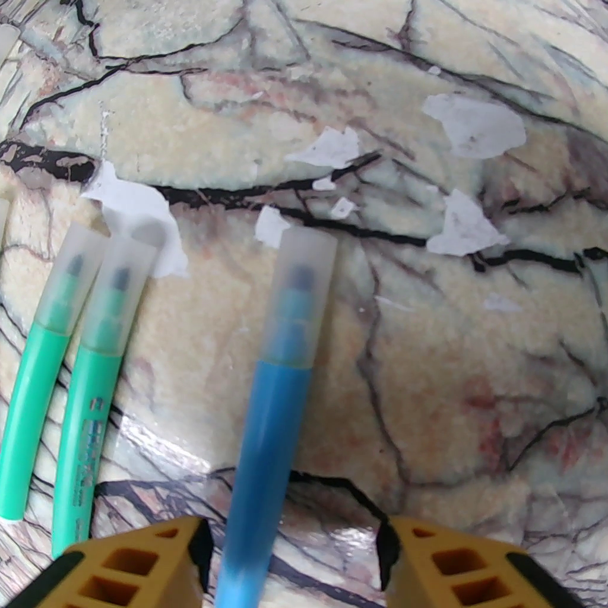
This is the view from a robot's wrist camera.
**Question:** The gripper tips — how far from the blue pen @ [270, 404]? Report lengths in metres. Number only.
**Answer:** 0.03

